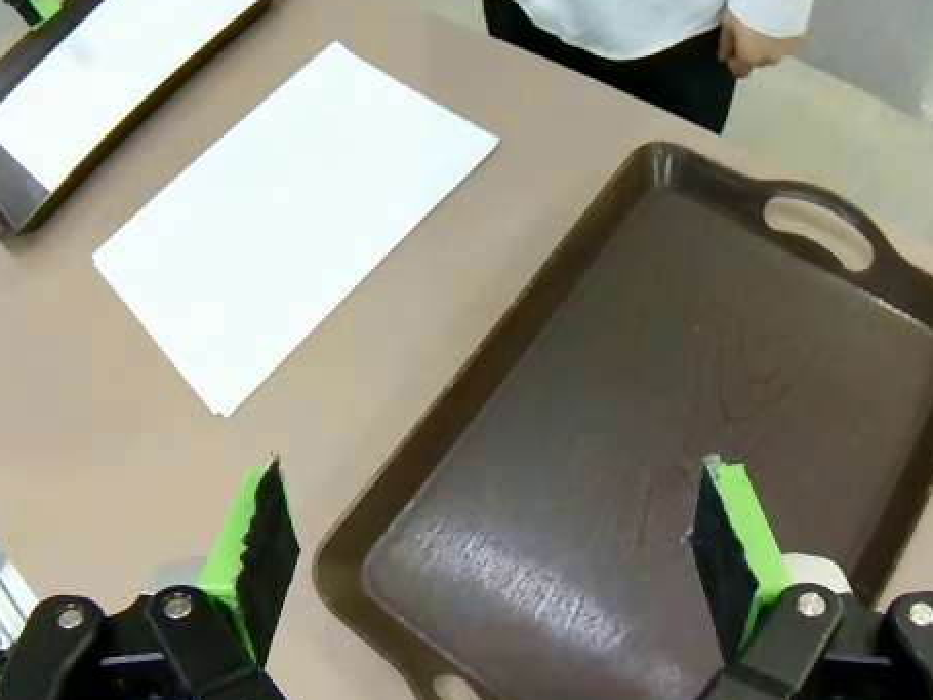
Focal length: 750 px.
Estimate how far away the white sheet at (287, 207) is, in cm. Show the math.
Physical size ~ 30.7 cm
Endpoints: (156, 339), (407, 88)
Apparent size = sqrt((407 - 156)**2 + (339 - 88)**2) = 355 px
Depth = focal length * physical size / apparent size = 750 * 30.7 / 355 = 64.9 cm
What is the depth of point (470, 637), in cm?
40.8
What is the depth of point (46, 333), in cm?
61.4
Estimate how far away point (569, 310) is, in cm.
49.9
